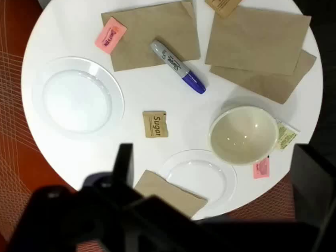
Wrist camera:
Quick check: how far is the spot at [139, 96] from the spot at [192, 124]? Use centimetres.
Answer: 12.8
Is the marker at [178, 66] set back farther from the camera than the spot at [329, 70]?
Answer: No
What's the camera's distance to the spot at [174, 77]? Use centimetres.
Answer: 56.6
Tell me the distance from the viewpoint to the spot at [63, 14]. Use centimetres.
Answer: 51.1
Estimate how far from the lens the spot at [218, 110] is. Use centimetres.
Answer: 60.1
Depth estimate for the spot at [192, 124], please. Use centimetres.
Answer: 61.7
